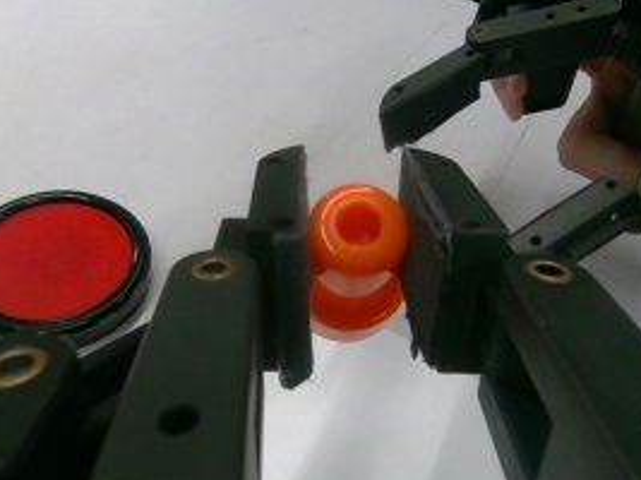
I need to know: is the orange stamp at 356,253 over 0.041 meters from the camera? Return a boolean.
true

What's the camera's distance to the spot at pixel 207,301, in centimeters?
7.0 centimeters

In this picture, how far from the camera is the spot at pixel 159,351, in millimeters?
61 millimeters

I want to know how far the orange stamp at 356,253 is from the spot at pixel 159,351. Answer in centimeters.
4.7 centimeters

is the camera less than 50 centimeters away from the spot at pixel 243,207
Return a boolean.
true

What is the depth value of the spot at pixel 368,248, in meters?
0.100 meters

